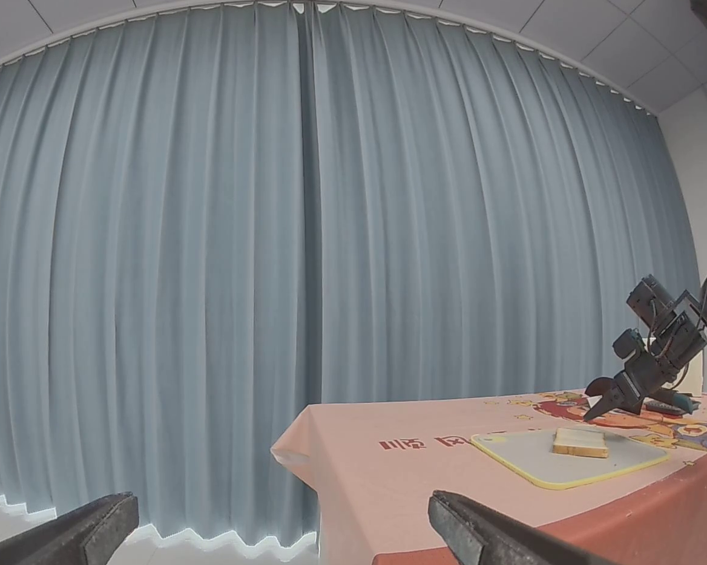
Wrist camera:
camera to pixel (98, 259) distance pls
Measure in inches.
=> Approximately 42.4 inches
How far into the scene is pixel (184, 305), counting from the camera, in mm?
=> Approximately 1150 millimeters
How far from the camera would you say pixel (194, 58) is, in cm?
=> Approximately 135.2 centimeters
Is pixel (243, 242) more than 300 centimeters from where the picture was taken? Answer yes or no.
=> No
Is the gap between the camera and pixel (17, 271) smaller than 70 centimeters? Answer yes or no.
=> No
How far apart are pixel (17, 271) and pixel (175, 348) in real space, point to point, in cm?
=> Approximately 93.6 centimeters
